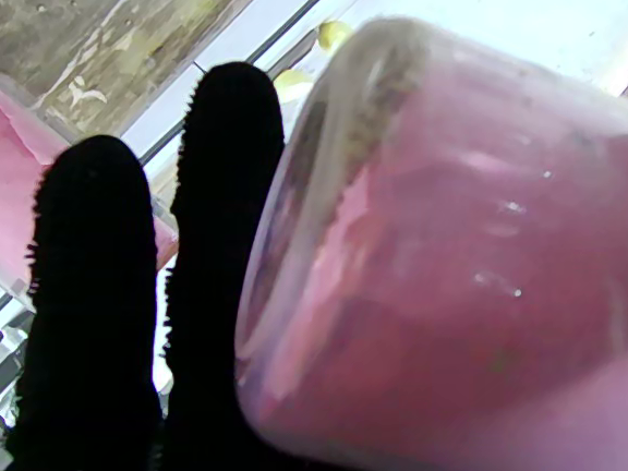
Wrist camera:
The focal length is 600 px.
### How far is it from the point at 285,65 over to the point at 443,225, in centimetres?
approx. 59.3 cm

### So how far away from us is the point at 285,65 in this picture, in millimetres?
approx. 639 mm

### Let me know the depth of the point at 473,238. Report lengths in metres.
approx. 0.077 m

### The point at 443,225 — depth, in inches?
approx. 3.0 in

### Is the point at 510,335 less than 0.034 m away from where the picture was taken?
no

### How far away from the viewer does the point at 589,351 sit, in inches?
approx. 3.1 in

